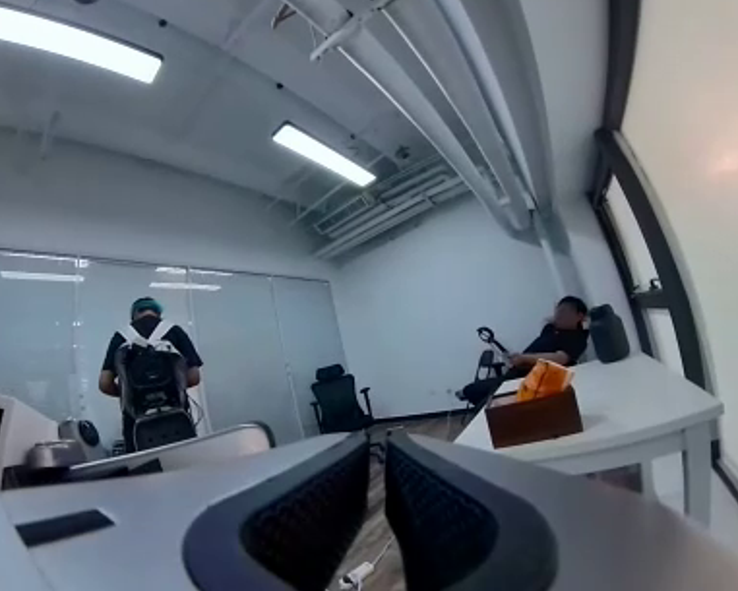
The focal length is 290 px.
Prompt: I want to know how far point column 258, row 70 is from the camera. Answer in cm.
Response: ~184.1 centimeters

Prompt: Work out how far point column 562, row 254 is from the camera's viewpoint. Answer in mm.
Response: ~2714 millimeters

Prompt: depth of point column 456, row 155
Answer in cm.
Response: ~154.9 centimeters

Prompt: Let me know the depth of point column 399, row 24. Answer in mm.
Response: ~756 millimeters

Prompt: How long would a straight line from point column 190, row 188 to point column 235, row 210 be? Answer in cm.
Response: ~63.0 centimeters

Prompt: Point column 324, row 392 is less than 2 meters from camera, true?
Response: no

